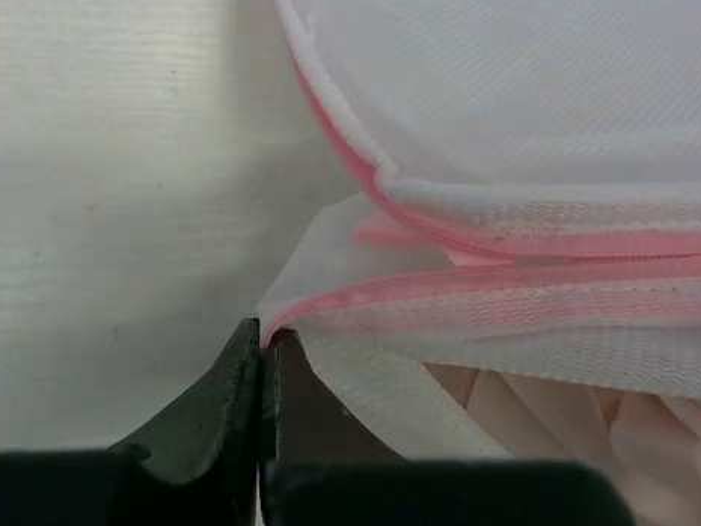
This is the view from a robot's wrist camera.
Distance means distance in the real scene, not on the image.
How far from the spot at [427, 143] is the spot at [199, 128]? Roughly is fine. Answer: 62 millimetres
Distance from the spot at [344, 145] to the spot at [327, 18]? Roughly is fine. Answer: 44 millimetres
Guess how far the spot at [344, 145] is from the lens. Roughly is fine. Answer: 148 millimetres
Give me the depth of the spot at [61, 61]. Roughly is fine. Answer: 141 millimetres
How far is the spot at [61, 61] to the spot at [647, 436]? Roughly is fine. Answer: 172 millimetres
